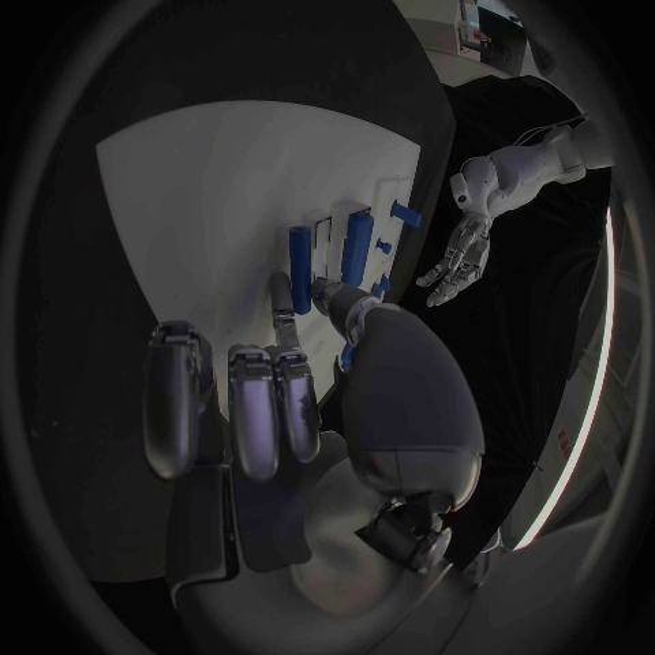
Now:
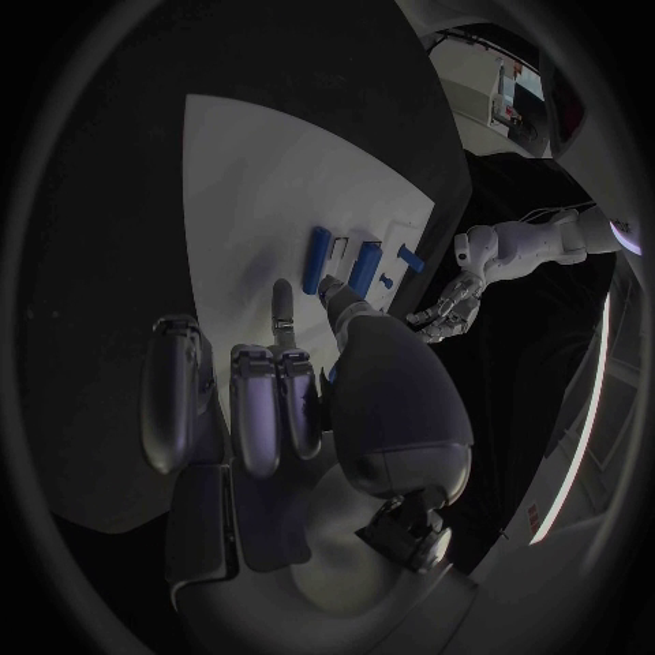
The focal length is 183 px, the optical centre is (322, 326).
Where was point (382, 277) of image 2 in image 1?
[378, 243]
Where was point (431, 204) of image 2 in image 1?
[417, 148]
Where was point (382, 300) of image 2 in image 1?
[383, 266]
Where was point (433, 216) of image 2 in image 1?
[421, 161]
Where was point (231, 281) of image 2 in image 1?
[207, 317]
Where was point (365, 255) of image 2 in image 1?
[354, 229]
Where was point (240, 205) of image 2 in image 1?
[192, 232]
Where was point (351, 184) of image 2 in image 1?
[322, 154]
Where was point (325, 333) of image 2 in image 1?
[328, 322]
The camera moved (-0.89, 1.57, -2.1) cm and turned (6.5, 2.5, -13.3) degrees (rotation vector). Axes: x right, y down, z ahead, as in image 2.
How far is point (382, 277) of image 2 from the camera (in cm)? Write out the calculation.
Same point in image 1: (378, 243)
Lens distortion: too large to triangulate
Depth by eye ≈ 27.5 cm
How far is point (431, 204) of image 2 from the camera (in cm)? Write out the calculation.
Same point in image 1: (417, 148)
Lens distortion: too large to triangulate
Depth by eye ≈ 28.4 cm
